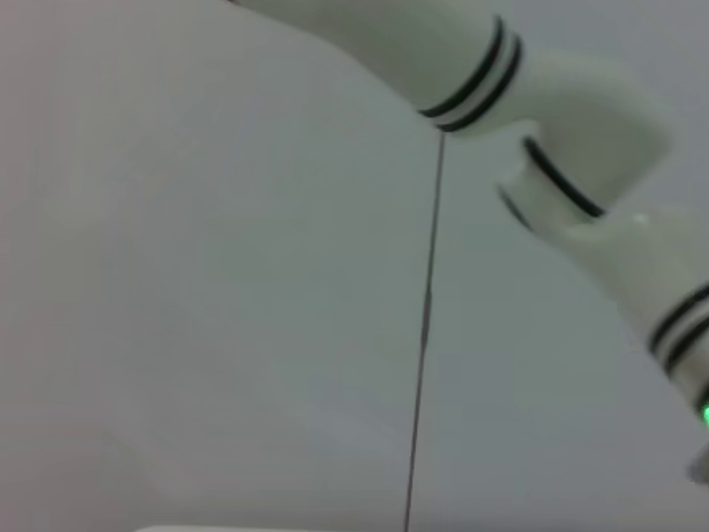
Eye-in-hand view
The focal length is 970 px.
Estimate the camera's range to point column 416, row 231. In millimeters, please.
About 706 millimeters from the camera.
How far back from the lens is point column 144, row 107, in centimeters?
It's roughly 67.3 centimeters from the lens.
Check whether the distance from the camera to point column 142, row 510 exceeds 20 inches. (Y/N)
Y
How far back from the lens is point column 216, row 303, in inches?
That's 27.0 inches.
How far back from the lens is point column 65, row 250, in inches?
About 26.4 inches.
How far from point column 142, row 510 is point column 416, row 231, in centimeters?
I get 27.2 centimeters.
